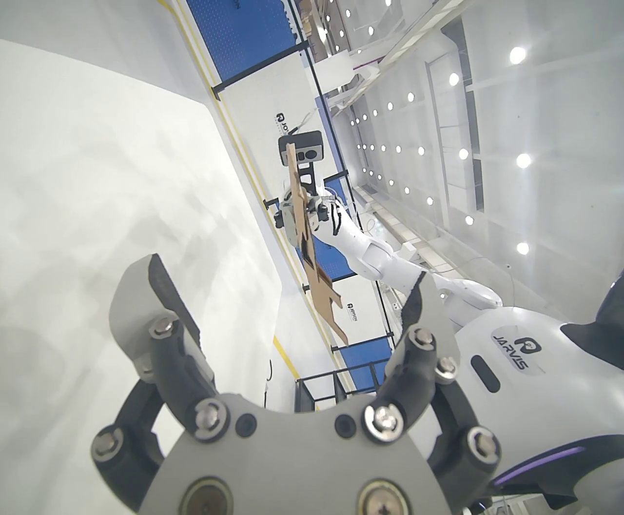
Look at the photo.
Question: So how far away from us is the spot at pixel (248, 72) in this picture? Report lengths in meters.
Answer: 2.533 meters

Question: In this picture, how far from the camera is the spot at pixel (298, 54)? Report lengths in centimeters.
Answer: 243.2 centimeters

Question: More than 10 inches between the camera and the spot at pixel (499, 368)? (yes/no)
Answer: yes

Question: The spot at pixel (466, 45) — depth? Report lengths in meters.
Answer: 3.117 meters

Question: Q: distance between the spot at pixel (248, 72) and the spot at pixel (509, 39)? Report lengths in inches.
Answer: 129.1 inches

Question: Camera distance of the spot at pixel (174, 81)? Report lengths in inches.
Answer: 70.9 inches

